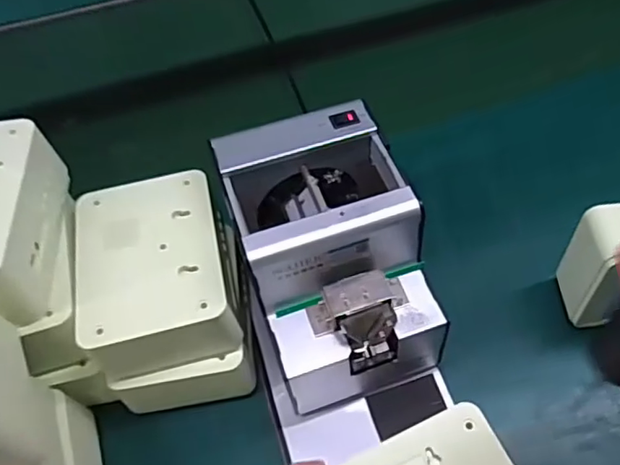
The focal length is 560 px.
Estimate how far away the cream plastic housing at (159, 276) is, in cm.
43.1
